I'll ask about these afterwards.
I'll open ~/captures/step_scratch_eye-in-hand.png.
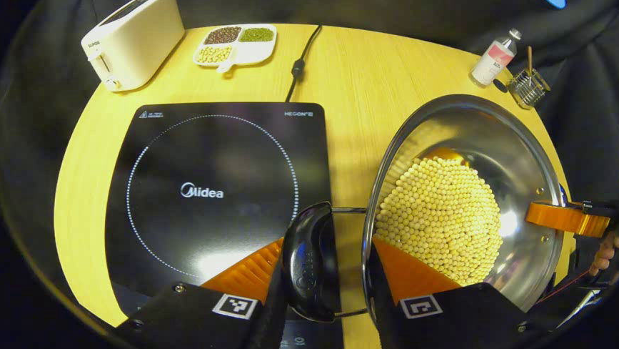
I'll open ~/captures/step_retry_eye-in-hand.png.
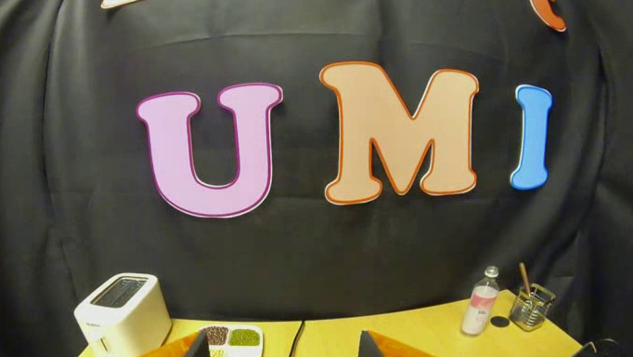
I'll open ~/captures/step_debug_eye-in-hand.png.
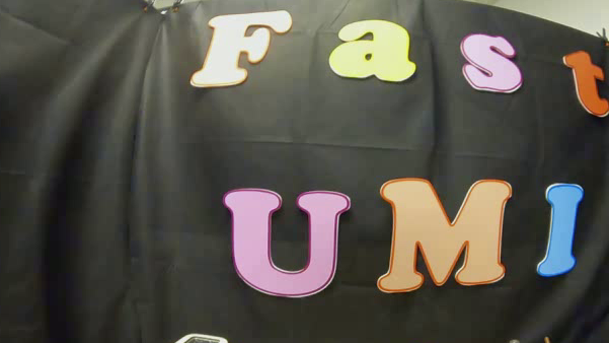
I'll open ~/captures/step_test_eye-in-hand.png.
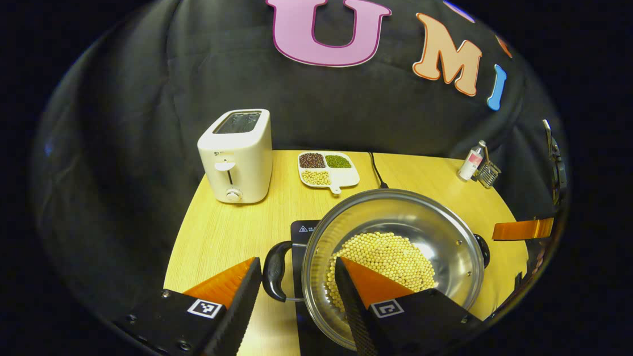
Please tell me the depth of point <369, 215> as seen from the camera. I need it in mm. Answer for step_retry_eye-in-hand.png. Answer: Roughly 604 mm
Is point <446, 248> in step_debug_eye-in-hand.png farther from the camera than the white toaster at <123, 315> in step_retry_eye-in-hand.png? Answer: Yes
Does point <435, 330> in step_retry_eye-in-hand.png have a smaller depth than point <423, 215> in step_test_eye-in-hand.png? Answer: No
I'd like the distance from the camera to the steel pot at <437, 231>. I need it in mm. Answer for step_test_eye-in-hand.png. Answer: Roughly 210 mm
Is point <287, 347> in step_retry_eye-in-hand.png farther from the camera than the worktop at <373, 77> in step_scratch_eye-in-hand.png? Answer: Yes
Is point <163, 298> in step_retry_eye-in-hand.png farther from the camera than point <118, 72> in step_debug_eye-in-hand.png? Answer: No
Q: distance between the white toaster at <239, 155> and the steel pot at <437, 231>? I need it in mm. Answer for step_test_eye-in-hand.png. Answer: Roughly 335 mm
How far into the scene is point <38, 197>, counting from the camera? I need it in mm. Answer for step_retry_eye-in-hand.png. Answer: Roughly 474 mm
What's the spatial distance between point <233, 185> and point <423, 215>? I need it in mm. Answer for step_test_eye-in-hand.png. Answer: Roughly 323 mm
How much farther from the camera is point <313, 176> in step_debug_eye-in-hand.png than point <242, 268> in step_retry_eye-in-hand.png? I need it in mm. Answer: 168 mm
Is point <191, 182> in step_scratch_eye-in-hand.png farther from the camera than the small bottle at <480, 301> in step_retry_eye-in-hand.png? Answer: No
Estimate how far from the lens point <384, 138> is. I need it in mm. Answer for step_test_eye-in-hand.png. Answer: Roughly 568 mm
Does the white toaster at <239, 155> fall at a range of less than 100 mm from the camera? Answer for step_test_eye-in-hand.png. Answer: No
